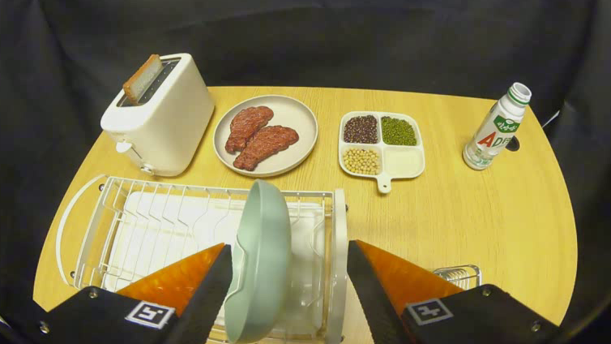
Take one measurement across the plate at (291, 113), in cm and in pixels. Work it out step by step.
True span ≈ 20.2 cm
Opposite edges: (213, 136), (317, 136)
Apparent span = 317 - 213 = 104 px
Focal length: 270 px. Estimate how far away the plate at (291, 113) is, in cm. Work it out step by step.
Distance = focal length * true span / apparent span = 270 * 20.2 / 104 = 52.4 cm
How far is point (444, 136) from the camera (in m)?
0.465
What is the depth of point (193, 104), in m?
0.487
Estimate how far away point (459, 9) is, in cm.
44.9
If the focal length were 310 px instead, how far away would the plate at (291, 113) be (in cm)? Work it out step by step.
Distance = focal length * true span / apparent span = 310 * 20.2 / 104 = 60.2 cm
